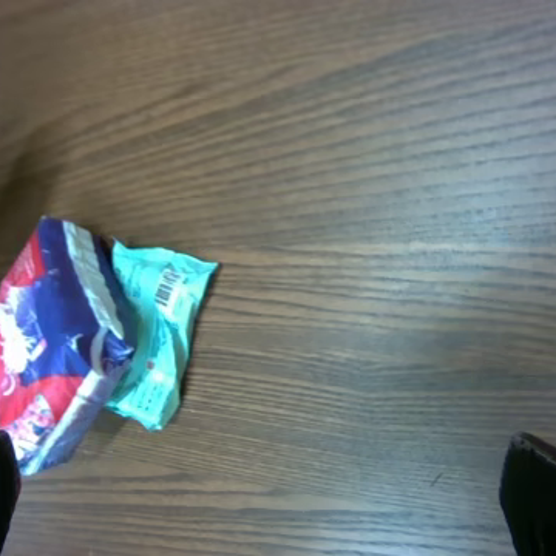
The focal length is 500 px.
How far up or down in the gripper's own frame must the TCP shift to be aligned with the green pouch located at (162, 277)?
Down: 2.9 in.

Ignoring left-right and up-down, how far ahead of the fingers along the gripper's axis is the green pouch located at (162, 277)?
9.6 in.

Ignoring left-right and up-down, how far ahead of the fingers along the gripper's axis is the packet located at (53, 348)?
7.2 in.

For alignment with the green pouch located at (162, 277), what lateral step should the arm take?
Left: 2.6 in.

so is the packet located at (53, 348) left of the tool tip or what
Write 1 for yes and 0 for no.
1

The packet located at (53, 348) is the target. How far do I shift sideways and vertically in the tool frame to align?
Left: 4.9 in, down: 3.7 in.

